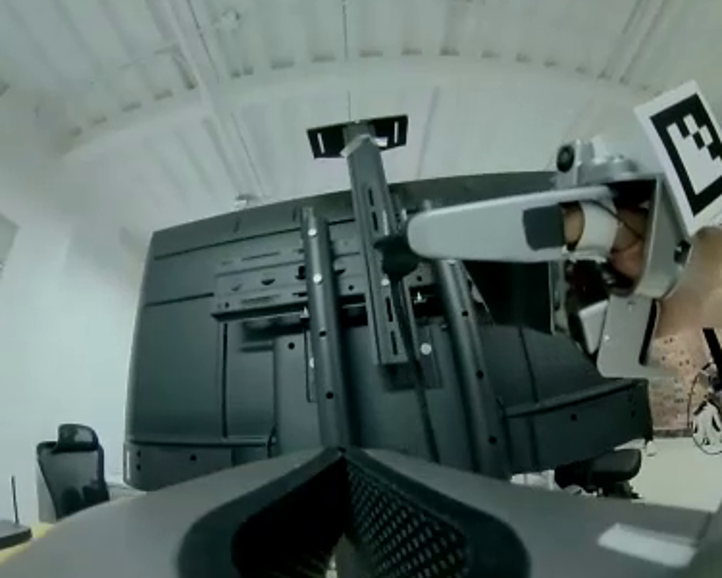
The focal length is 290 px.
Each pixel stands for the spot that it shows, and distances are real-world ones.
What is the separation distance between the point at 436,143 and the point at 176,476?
242.5cm

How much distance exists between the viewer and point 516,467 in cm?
41.4

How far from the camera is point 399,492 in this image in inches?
2.83

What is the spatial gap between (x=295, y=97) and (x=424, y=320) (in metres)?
1.54

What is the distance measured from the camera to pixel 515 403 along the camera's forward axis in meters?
0.48

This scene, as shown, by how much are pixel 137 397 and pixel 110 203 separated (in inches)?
95.69

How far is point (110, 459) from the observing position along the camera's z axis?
1457 millimetres

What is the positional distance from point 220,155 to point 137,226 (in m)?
1.27

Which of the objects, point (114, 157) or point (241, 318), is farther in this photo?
point (114, 157)

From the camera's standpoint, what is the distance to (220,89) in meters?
1.38

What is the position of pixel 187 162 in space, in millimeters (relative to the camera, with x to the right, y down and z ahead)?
(-1273, -963, 1862)

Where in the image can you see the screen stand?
(362, 259)

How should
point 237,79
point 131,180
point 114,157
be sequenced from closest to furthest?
point 237,79, point 114,157, point 131,180

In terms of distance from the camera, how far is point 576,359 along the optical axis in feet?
1.64

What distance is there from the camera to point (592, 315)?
0.14 meters

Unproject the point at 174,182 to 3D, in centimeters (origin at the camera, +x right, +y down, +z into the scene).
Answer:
(-147.9, -88.2, 199.4)

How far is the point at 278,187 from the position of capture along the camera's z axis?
2.30 m

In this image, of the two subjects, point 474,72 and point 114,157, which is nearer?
point 474,72
